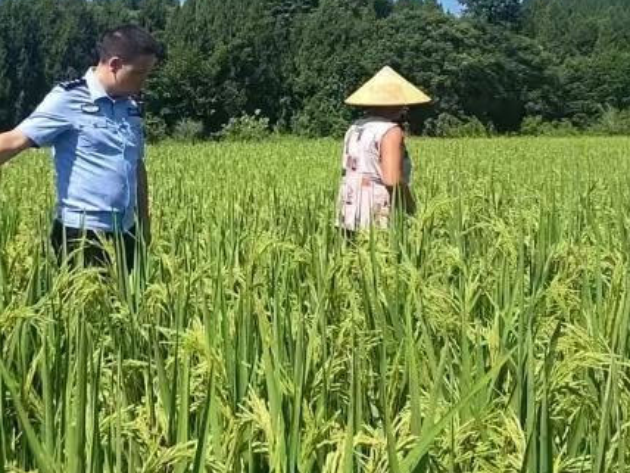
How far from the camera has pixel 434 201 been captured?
3.49 metres

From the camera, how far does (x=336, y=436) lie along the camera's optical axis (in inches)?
51.7

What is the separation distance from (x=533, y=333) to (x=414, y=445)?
1.95 ft

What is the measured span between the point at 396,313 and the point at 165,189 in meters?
5.52

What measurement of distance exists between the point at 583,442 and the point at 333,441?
22.5 inches

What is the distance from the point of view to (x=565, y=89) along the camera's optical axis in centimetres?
5410

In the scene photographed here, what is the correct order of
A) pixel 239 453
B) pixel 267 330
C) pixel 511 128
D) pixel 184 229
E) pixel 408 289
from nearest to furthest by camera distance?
1. pixel 239 453
2. pixel 267 330
3. pixel 408 289
4. pixel 184 229
5. pixel 511 128

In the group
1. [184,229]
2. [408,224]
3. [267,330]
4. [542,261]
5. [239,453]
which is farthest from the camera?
[184,229]

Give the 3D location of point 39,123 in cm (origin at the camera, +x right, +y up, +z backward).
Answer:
(-116, 47, -330)

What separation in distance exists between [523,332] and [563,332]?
224 mm

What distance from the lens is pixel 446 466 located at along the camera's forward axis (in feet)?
4.35

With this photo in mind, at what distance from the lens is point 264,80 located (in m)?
49.9

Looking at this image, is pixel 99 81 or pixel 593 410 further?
pixel 99 81

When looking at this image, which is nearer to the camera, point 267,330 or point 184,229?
point 267,330

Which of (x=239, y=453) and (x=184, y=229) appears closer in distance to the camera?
(x=239, y=453)

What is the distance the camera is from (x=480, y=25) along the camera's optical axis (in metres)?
49.0

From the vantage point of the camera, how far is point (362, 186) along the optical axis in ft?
14.6

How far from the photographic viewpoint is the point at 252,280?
7.51 ft

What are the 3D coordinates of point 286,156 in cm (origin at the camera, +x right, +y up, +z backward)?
(-62, 169, -1697)

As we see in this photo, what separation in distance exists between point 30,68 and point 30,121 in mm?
52275

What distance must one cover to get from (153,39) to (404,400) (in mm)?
2197

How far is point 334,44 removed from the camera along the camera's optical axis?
163 ft

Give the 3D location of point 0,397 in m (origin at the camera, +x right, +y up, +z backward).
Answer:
(-0.56, -0.28, -1.46)
